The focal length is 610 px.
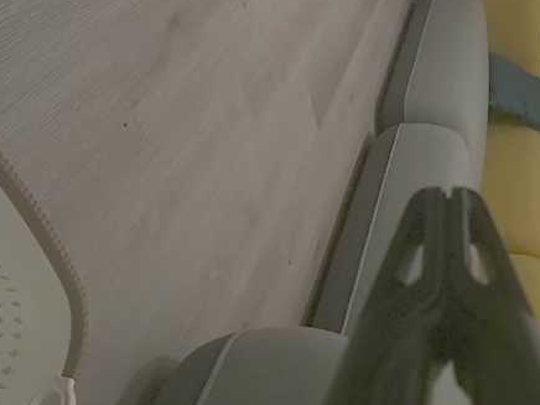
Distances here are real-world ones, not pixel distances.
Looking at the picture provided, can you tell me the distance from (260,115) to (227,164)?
0.564ft

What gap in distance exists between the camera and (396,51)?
100.59 inches

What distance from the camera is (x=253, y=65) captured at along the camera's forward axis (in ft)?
4.023

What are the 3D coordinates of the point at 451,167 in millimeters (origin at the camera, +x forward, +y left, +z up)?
(1822, -545, 102)

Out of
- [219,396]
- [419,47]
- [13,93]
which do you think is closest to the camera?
[13,93]

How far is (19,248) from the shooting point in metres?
0.534

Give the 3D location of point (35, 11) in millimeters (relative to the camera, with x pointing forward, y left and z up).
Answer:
(720, 243, 206)

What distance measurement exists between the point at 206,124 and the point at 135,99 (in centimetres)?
19.3

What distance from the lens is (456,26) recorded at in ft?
8.309

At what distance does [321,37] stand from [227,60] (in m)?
0.568

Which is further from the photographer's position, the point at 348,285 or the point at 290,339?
the point at 348,285

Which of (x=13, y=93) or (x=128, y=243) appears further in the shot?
(x=128, y=243)

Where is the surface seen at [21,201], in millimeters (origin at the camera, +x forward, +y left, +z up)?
(501, 170, 4)

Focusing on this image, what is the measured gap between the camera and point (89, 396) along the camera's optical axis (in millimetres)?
831

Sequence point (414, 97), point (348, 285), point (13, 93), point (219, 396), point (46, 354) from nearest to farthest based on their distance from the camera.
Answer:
1. point (46, 354)
2. point (13, 93)
3. point (219, 396)
4. point (348, 285)
5. point (414, 97)

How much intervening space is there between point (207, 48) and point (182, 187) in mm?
237

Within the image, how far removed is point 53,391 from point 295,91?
1.008 m

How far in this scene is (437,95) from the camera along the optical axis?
2.102m

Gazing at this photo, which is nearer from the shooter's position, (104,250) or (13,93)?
(13,93)

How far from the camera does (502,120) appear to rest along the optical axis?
9.595 ft

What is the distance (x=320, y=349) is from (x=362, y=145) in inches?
50.26

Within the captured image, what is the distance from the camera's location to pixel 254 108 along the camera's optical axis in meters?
1.244

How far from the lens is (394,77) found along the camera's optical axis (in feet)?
7.563
